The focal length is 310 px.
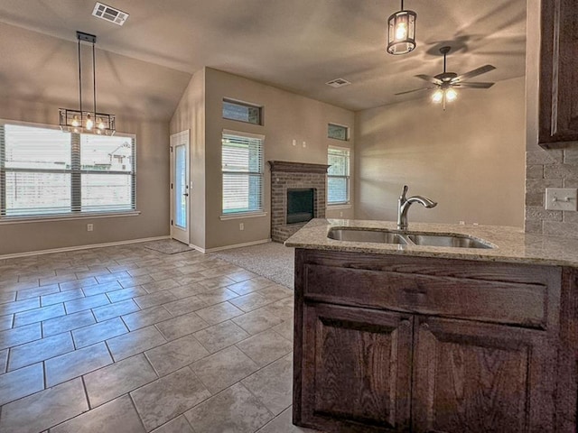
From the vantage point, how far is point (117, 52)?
4.56 m

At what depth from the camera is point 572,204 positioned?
160 centimetres

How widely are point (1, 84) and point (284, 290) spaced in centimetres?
497

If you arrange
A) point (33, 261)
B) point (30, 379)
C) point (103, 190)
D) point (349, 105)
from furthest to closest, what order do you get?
point (349, 105), point (103, 190), point (33, 261), point (30, 379)

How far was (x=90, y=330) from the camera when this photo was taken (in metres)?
2.53

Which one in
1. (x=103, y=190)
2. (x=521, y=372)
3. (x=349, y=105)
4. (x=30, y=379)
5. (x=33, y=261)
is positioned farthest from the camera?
(x=349, y=105)

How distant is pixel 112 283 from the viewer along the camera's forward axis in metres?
3.67

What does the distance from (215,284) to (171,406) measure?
2026 millimetres

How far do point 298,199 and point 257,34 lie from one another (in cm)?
354

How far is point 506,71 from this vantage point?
529 cm

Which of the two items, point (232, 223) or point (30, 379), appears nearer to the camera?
point (30, 379)

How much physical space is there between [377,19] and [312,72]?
1.86m

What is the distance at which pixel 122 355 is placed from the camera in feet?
7.11

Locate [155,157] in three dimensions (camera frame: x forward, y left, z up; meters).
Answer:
(6.20, 2.67, 1.19)

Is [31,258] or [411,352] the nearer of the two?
[411,352]

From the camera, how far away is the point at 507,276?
119cm

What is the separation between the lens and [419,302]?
1310 millimetres

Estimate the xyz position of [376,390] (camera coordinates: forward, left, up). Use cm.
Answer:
(139, -39, -78)

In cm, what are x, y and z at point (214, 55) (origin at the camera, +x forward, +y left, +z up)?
(461, 111, 241)

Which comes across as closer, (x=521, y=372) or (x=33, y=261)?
(x=521, y=372)

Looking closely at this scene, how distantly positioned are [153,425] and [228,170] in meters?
4.48

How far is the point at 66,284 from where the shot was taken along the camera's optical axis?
3.62m

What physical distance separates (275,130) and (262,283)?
3.56 meters
